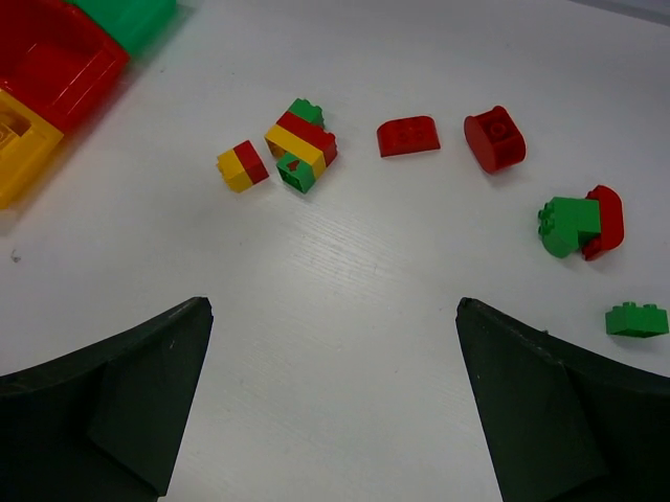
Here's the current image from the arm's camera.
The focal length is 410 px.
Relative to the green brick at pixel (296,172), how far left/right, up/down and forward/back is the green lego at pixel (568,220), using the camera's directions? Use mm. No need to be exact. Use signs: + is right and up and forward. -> [+241, -50, -45]
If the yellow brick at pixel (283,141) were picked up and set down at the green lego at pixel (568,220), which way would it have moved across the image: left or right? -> right
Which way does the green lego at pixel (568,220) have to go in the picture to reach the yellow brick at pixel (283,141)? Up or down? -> up
